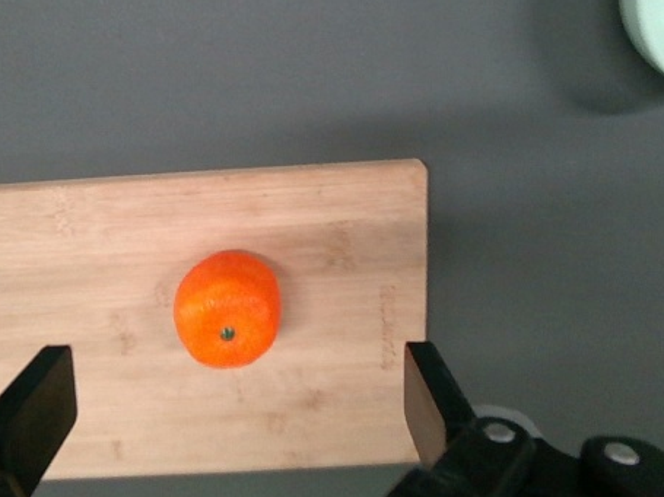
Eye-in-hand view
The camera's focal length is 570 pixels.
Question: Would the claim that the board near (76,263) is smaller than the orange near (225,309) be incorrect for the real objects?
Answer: Yes

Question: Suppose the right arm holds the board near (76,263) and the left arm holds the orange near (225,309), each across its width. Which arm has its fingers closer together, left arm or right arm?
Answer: Left arm

